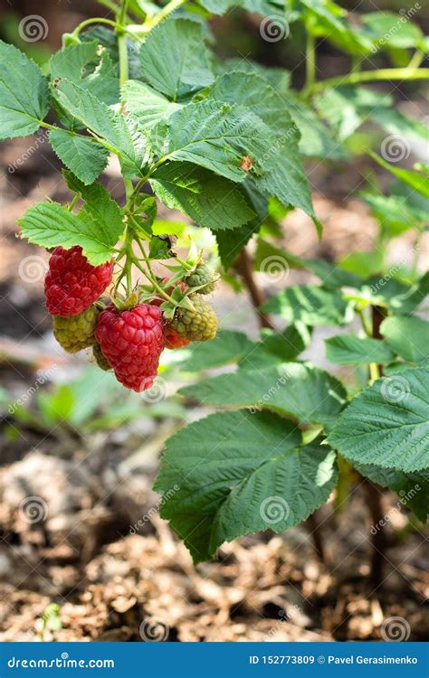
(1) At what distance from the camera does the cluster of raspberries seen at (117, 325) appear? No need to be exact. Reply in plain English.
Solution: Along the camera's viewing axis, the cluster of raspberries seen at (117, 325) is 32 centimetres out.
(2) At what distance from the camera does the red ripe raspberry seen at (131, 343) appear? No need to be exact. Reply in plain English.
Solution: Along the camera's viewing axis, the red ripe raspberry seen at (131, 343) is 32 centimetres out.
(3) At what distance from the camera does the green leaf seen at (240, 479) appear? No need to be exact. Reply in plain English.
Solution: Along the camera's viewing axis, the green leaf seen at (240, 479) is 38 centimetres out.
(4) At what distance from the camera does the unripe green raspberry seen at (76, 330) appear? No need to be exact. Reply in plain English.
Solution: Along the camera's viewing axis, the unripe green raspberry seen at (76, 330) is 33 centimetres out.
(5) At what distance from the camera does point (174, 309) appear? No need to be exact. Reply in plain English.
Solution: Along the camera's viewing axis, point (174, 309) is 33 centimetres out.
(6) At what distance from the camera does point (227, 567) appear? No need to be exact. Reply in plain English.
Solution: Along the camera's viewing axis, point (227, 567) is 50 centimetres out.
